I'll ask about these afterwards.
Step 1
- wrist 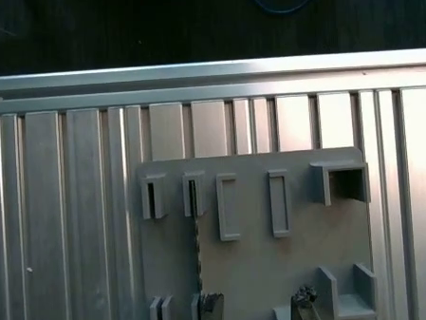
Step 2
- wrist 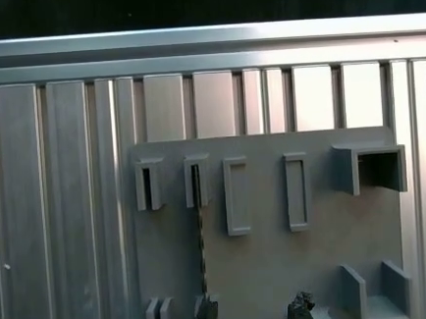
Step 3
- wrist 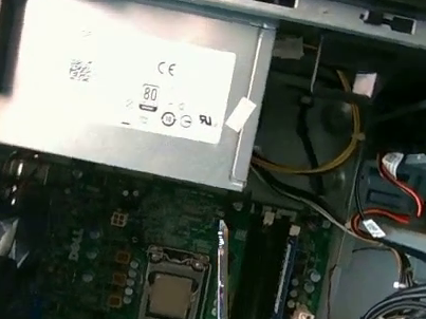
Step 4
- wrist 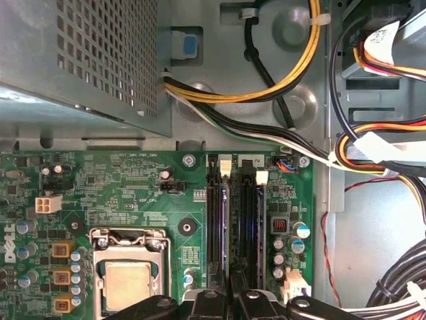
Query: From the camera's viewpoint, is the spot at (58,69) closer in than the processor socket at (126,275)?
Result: Yep
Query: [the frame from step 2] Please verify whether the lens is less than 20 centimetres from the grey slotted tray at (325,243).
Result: Nope
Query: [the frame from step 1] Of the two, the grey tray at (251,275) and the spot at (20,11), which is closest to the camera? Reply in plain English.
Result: Closer: the grey tray at (251,275)
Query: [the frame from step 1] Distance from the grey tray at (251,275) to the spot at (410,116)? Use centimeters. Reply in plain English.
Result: The distance is about 21.1 centimetres.
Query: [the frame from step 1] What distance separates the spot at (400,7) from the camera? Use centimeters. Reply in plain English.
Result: 114.0 centimetres.
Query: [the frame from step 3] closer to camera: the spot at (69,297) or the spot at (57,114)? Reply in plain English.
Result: The spot at (57,114), by the look of it.
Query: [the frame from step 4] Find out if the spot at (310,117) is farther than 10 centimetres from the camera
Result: Yep
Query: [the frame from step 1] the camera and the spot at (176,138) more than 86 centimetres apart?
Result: Nope
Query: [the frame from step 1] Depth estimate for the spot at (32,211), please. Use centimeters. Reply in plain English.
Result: 36.3 centimetres or so.
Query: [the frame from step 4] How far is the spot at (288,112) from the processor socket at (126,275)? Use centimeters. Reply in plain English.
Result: Around 14.8 centimetres, point to point.
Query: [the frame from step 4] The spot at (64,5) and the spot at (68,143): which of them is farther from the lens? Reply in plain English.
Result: That's the spot at (68,143).
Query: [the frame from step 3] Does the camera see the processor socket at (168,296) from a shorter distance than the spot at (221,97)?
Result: Nope
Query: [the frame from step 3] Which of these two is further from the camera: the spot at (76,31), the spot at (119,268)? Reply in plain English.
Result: The spot at (119,268), by depth.
